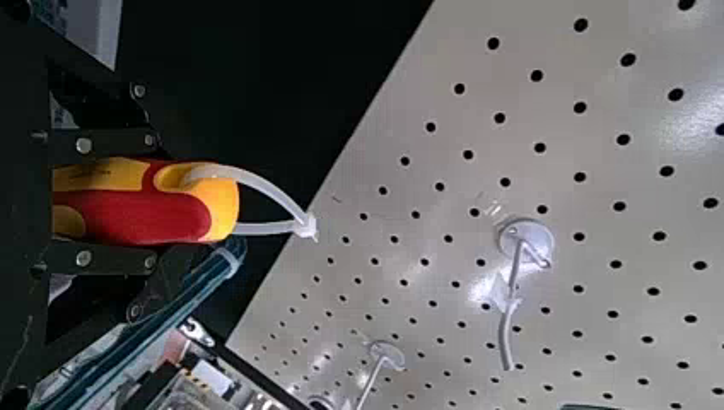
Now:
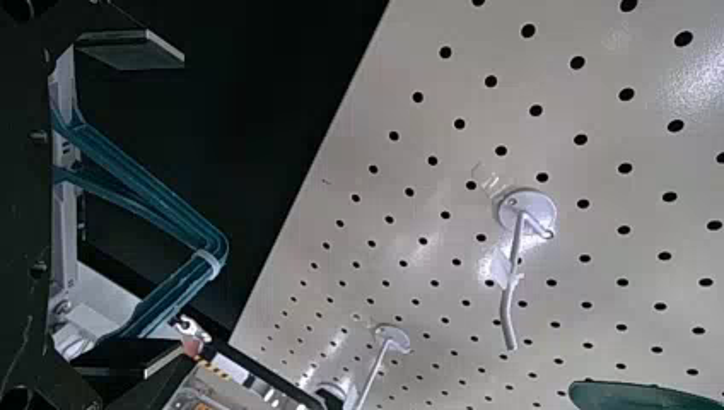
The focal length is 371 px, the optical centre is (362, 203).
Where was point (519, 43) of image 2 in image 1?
[528, 86]
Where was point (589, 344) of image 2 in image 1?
[579, 372]
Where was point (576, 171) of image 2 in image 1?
[574, 206]
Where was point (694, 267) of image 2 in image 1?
[680, 304]
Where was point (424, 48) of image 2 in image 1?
[439, 84]
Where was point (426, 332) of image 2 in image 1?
[420, 351]
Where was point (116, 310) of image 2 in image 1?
hidden
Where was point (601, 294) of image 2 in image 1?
[592, 325]
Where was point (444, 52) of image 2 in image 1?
[458, 88]
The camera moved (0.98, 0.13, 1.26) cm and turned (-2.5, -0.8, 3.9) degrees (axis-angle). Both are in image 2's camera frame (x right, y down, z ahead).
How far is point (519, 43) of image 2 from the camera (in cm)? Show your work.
In image 1: (528, 86)
Lens distortion: small
Corrected for the turn = (528, 86) rotated by (2.5, 0.8, -3.9) degrees = (528, 56)
Parallax in y = 56 - 43 = 13 px
Pixels from centre = 56 - 203 = -147 px
Depth = (focal length * move down - pixels from centre * move ahead) / parallax = (371 * 0.13 - (-147) * 1.26) / 13 = (48.23 - (-185.22)) / 13 = 233.45 / 13 = 18.0 cm
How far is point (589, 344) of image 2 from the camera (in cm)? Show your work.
In image 1: (579, 372)
Lens distortion: small
Corrected for the turn = (579, 372) rotated by (2.5, 0.8, -3.9) degrees = (592, 339)
Parallax in y = 339 - 344 = -5 px, too small to triangulate
Estimated depth ~ 27.1 cm
